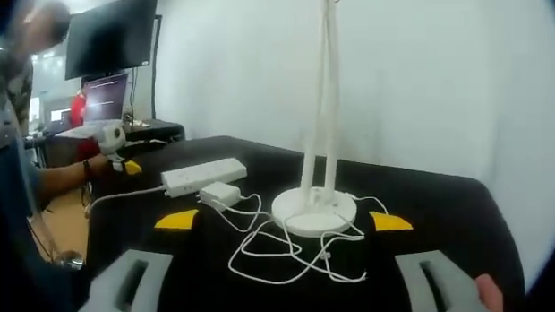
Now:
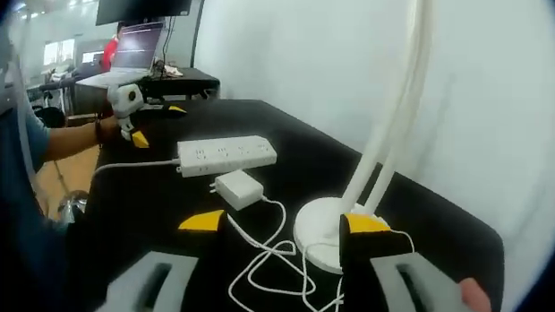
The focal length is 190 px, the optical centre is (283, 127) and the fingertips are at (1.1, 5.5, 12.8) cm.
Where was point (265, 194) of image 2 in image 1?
[242, 194]
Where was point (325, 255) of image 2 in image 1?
[302, 224]
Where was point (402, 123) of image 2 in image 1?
[328, 117]
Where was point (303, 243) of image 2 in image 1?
[281, 219]
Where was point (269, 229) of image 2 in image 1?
[251, 217]
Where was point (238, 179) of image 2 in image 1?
[217, 187]
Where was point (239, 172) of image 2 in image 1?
[218, 183]
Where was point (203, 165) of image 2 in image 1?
[187, 185]
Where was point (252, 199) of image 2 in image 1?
[232, 200]
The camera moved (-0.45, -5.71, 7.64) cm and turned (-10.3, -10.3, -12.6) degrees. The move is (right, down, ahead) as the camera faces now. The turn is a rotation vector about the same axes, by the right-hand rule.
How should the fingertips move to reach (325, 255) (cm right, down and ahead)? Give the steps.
Match in image 1: (302, 224)
Lens distortion: too large to triangulate
Depth by eye ~ 19.2 cm
Right of the camera ~ 5.2 cm
Down from the camera ~ 15.9 cm
From the fingertips = (right, down, depth) - fingertips = (5.2, 15.9, 19.2) - (1.1, 5.5, 12.8) = (4.1, 10.4, 6.4) cm
Between the fingers? no
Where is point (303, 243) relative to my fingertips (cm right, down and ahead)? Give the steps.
Match in image 1: (281, 219)
Lens distortion: too large to triangulate
Depth by eye ~ 21.0 cm
Right of the camera ~ 2.6 cm
Down from the camera ~ 14.9 cm
From the fingertips = (right, down, depth) - fingertips = (2.6, 14.9, 21.0) - (1.1, 5.5, 12.8) = (1.5, 9.4, 8.2) cm
Between the fingers? no
